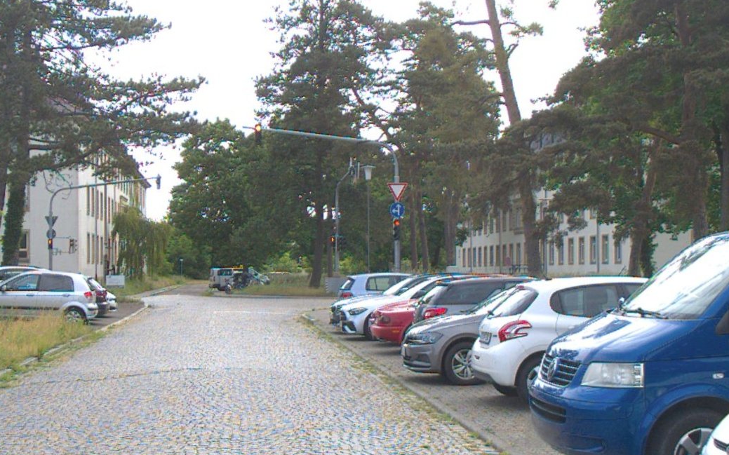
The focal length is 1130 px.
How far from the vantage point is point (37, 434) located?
34.8 ft

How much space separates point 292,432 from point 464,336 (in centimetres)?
618

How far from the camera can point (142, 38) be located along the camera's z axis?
52828mm

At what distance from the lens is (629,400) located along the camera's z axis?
322 inches

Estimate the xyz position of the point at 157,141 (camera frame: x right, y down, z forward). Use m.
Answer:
(-8.82, -3.53, 48.00)

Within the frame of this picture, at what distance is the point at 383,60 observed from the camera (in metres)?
71.4

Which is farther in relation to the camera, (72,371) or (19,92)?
(19,92)

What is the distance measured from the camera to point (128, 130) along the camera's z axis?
49.3 metres

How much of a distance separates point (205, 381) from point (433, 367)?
328cm

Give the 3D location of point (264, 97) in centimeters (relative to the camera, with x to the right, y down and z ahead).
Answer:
(-662, -819, 7460)

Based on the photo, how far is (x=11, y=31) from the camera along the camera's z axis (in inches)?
1827

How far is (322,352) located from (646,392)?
1420 centimetres

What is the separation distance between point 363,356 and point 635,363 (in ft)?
44.0

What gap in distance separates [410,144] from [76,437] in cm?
5596

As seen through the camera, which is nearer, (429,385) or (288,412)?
(288,412)

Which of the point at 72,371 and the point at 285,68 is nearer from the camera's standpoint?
the point at 72,371

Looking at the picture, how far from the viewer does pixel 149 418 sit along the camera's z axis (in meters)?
11.6

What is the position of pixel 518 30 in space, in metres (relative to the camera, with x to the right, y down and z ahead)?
(6.46, -7.96, 49.38)

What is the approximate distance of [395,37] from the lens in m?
71.0

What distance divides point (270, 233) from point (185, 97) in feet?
79.8

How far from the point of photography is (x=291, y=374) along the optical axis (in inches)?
673

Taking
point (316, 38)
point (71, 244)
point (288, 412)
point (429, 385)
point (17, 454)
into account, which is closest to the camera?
point (17, 454)

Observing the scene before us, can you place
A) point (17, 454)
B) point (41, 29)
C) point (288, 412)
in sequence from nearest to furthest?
point (17, 454), point (288, 412), point (41, 29)
